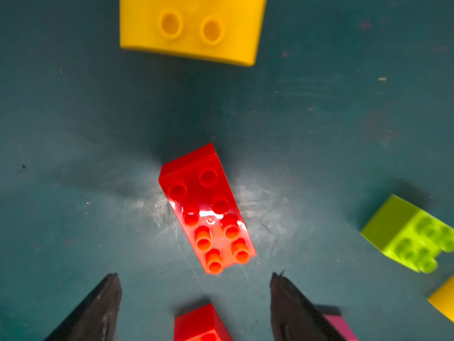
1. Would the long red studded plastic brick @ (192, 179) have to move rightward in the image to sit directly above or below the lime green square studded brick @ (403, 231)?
yes
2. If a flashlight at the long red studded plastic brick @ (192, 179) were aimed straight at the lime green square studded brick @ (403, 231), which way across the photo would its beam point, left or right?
right
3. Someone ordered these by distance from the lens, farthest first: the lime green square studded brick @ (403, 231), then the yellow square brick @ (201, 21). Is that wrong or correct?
correct
